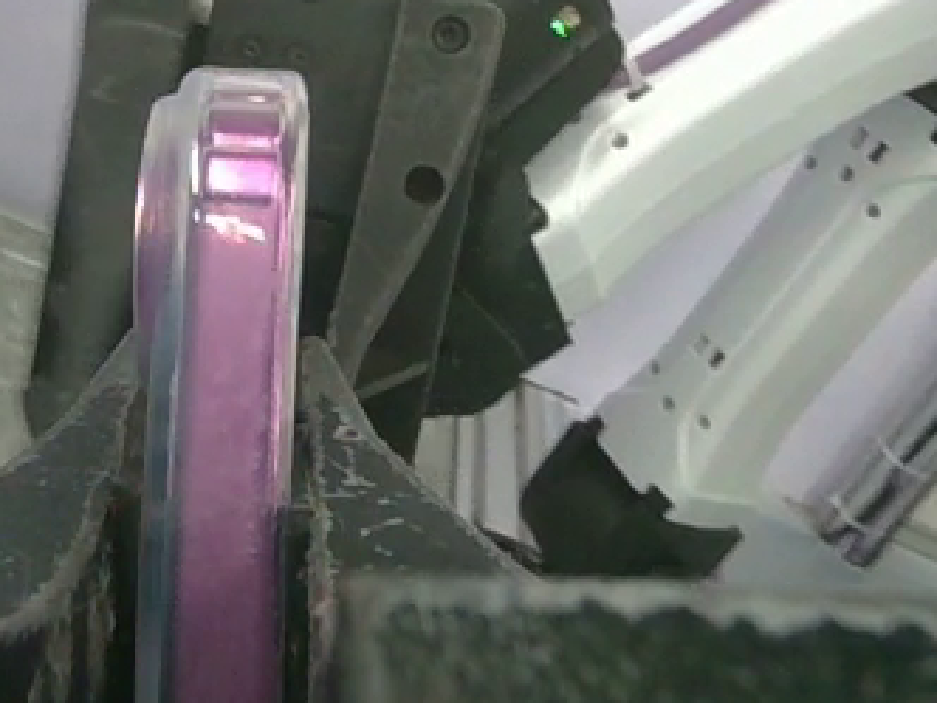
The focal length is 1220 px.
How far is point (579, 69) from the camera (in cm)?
35.5
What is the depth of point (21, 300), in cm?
73.1
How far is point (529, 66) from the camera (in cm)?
33.6
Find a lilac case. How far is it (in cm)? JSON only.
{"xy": [230, 122], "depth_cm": 9.8}
